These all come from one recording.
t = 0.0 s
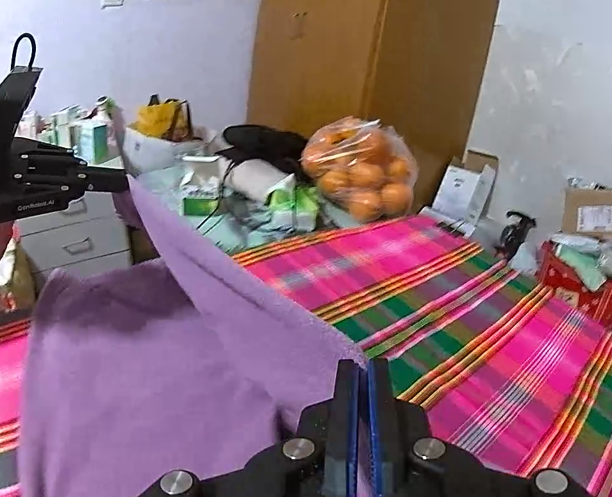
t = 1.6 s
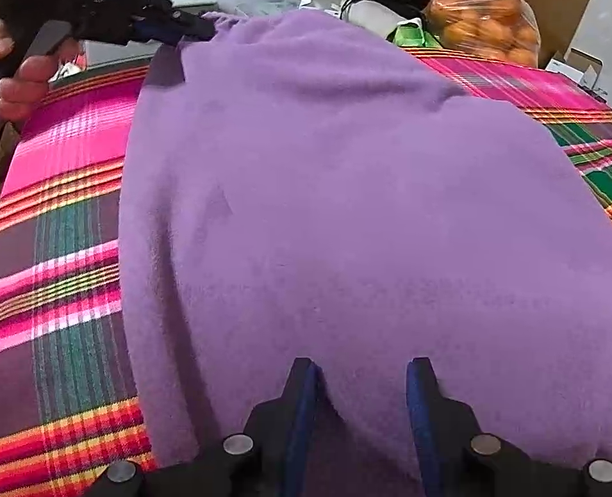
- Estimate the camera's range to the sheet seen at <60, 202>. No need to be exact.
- 18 cm
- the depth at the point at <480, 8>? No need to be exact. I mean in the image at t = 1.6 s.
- 69 cm
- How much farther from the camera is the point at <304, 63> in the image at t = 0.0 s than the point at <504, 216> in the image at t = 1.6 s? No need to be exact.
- 112 cm
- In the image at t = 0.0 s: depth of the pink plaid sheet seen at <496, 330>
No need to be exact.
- 43 cm
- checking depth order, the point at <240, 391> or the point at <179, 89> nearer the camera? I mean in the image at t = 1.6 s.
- the point at <240, 391>
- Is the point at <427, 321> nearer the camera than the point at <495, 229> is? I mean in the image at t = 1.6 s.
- yes
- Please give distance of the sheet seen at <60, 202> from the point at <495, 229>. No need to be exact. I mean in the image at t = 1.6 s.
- 23 cm
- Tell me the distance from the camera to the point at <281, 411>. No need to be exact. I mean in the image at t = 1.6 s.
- 9 cm
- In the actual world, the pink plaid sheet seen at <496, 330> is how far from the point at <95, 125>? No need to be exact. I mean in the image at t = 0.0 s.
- 122 cm
